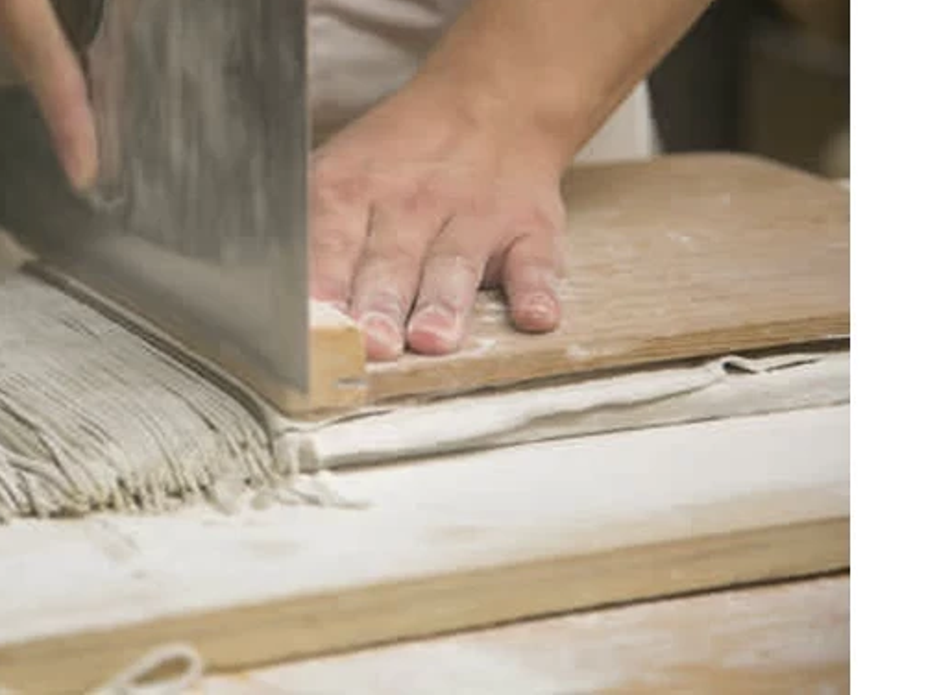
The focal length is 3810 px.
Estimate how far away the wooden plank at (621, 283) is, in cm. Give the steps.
Opposite edges: (365, 368), (851, 296)
True size ≈ 16.3 cm
Apparent size = sqrt((851 - 365)^2 + (368 - 296)^2) = 491 px
Depth = focal length * true size / apparent size = 3810 * 16.3 / 491 = 126.5 cm
